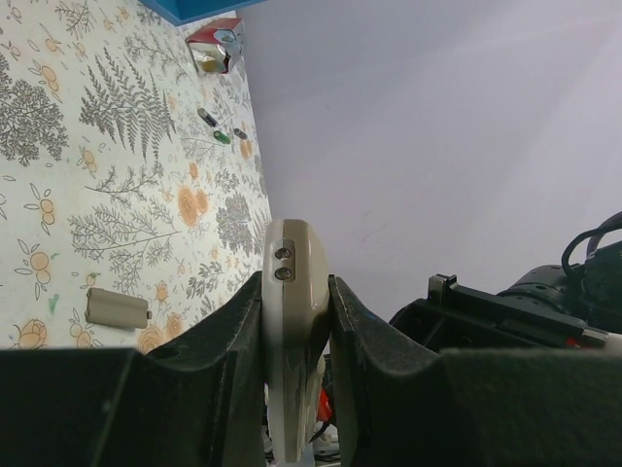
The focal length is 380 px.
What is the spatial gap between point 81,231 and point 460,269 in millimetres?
713

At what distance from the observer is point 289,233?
12.4cm

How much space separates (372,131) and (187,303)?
0.565 meters

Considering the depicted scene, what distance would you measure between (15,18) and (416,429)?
325 millimetres

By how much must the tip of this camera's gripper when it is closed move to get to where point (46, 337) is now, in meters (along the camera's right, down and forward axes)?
(-0.152, 0.041, 0.074)

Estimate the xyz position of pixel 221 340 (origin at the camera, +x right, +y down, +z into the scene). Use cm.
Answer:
(-1.8, 2.3, 8.3)

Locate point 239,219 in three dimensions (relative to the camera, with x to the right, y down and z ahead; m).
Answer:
(-0.100, -0.028, 0.601)

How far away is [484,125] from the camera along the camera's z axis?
759 millimetres

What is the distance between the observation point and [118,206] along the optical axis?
31.1 cm

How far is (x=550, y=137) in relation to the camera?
739 millimetres

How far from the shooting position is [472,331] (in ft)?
0.667

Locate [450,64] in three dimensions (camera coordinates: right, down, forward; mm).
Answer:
(297, -348, 764)

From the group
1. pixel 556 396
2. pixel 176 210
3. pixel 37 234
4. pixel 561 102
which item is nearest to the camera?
pixel 556 396

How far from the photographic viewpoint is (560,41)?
2.376 feet

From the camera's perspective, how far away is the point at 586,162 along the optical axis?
730 millimetres

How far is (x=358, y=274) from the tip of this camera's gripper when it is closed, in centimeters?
69.1

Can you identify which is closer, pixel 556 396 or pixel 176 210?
pixel 556 396

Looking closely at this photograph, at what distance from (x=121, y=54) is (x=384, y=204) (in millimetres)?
577

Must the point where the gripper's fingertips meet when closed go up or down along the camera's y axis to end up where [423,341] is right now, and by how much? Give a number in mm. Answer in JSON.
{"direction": "down", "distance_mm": 40}

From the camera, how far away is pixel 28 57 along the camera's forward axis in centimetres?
24.6

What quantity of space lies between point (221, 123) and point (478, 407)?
1.998 ft

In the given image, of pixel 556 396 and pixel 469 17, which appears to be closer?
pixel 556 396

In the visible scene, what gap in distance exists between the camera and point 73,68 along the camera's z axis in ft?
0.934

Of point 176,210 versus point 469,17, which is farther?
point 469,17

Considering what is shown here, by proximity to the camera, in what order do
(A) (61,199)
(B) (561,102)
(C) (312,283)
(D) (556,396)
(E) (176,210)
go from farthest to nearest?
(B) (561,102), (E) (176,210), (A) (61,199), (C) (312,283), (D) (556,396)

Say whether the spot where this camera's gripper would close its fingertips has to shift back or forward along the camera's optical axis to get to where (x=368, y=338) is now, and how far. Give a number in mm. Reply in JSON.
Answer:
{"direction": "back", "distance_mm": 64}

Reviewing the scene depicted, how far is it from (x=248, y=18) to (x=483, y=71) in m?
0.510
